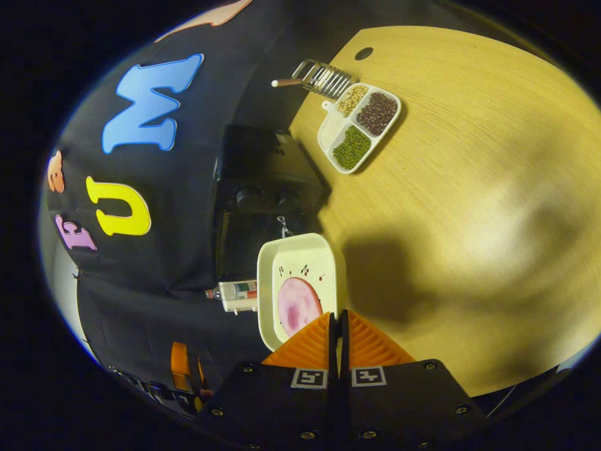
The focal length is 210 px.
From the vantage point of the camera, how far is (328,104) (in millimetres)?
311

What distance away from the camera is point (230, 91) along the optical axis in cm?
37.7

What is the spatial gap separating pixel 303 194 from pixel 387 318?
0.25m

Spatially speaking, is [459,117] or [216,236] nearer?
[459,117]

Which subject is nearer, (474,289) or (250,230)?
(474,289)

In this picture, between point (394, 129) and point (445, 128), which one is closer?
point (445, 128)

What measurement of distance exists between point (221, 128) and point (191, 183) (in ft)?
0.76

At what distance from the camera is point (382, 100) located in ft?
0.68

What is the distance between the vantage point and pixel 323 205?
359 mm

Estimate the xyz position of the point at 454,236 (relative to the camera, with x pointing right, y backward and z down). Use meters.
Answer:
(0.145, -0.149, 0.011)

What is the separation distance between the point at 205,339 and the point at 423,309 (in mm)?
1356

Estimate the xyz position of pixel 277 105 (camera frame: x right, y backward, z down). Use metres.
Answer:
(-0.077, -0.444, -0.360)

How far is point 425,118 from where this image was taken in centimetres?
16.5

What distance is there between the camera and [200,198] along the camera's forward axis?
0.65m

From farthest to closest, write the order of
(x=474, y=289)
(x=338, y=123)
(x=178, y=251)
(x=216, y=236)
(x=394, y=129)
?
(x=178, y=251) > (x=216, y=236) > (x=338, y=123) > (x=394, y=129) > (x=474, y=289)

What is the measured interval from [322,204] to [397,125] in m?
0.21

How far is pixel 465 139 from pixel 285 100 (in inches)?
18.20

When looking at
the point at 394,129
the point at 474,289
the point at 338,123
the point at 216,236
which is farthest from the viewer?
the point at 216,236

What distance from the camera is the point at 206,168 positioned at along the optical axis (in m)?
0.56

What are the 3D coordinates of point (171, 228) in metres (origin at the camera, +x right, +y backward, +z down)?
(-0.532, -0.692, 0.011)

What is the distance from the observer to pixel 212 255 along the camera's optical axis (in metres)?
0.39

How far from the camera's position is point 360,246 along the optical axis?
10.71 inches

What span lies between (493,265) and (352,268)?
200 millimetres
